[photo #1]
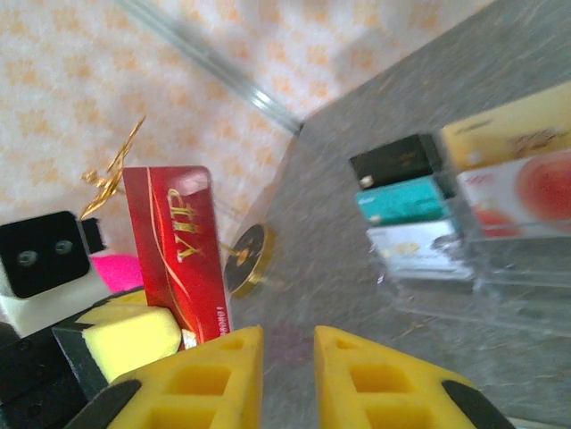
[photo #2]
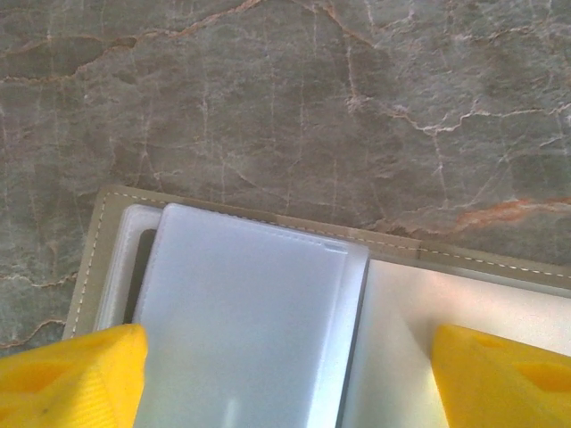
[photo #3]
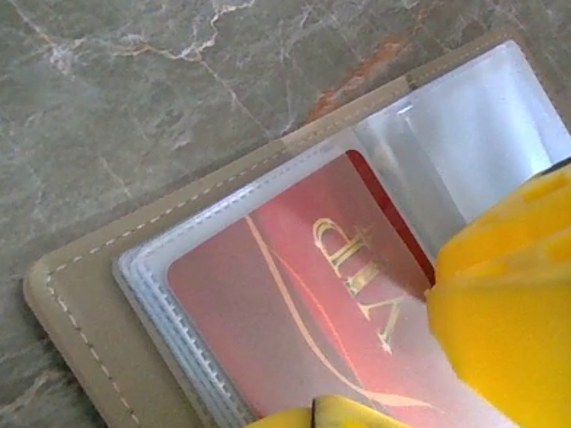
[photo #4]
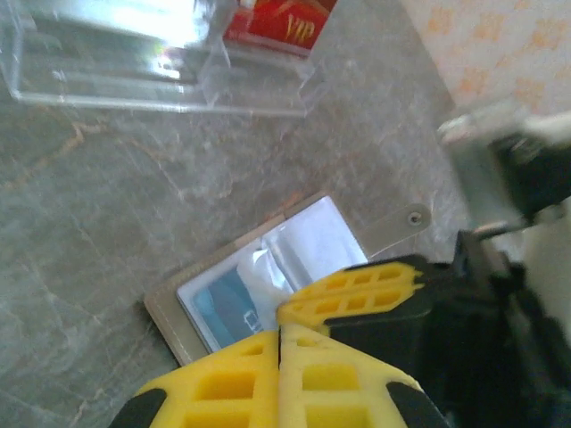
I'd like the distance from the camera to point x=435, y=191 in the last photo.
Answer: 40.8 centimeters
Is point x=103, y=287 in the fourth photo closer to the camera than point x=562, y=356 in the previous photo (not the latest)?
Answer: no
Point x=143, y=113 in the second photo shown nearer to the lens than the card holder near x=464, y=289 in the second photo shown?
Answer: no
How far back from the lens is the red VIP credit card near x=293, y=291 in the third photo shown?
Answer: 10.9 centimeters
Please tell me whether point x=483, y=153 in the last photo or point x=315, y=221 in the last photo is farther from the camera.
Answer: point x=315, y=221 in the last photo
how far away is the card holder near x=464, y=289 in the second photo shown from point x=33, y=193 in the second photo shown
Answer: 14.8 centimeters
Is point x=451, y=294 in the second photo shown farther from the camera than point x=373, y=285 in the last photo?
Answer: no
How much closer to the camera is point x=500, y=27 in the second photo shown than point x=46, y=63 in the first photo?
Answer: 55.2 centimeters
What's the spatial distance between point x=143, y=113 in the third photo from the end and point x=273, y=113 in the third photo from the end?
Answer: 4.8 centimeters
